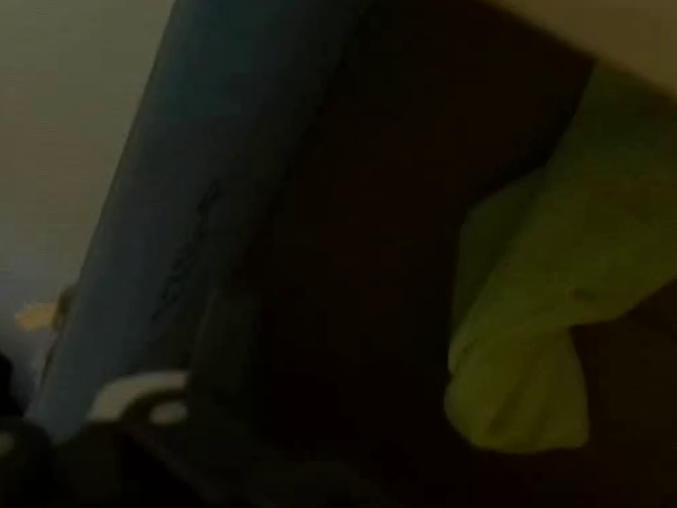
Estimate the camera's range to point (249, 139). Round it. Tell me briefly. Point (249, 139) is at a depth of 41 cm.
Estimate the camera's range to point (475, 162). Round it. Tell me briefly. Point (475, 162) is at a depth of 53 cm.
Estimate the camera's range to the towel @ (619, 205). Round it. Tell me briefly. The towel @ (619, 205) is at a depth of 47 cm.
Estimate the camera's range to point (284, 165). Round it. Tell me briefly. Point (284, 165) is at a depth of 53 cm.
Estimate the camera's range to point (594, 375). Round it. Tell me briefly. Point (594, 375) is at a depth of 57 cm.
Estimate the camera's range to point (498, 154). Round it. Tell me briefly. Point (498, 154) is at a depth of 53 cm.
